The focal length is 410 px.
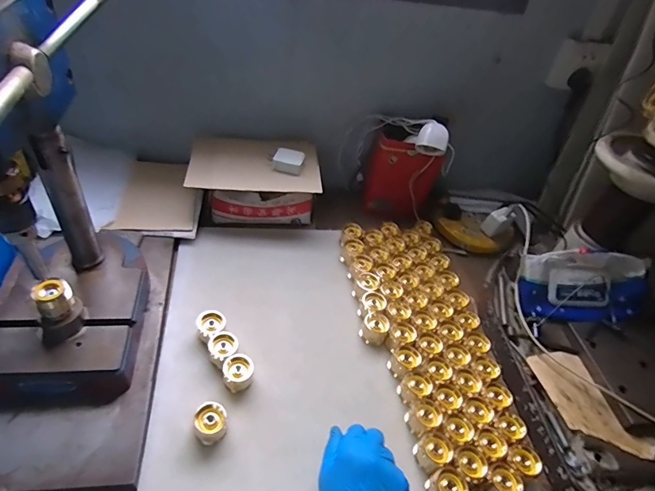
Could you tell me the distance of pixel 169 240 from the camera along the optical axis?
733 mm

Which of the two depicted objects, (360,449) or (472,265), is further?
(472,265)

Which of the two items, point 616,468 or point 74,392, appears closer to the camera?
point 74,392

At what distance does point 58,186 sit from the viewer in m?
0.48

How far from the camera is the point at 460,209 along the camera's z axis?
881 mm

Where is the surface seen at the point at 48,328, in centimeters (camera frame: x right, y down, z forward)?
(-34.9, 10.4, 48.4)

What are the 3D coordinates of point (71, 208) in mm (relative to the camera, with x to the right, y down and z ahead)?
(-340, -49, 516)

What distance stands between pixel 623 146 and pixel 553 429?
433mm

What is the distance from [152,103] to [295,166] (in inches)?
14.15

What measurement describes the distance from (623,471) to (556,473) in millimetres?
80

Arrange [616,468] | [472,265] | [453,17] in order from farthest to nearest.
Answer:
[472,265]
[453,17]
[616,468]

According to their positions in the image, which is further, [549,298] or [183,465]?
[549,298]

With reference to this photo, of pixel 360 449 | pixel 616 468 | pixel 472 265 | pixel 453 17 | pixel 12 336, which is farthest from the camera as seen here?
pixel 472 265

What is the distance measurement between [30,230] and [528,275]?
0.70 meters

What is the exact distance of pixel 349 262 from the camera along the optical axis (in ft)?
2.50

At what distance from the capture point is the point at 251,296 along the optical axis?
28.22 inches

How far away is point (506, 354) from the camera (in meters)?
0.67

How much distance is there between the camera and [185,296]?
2.184 ft

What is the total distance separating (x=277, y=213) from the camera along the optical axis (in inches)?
31.53

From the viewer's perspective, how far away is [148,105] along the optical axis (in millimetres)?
847

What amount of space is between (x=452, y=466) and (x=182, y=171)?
0.68 meters

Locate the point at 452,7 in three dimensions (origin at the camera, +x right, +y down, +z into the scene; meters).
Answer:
(0.217, -0.418, 0.741)

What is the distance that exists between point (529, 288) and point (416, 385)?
0.867 feet
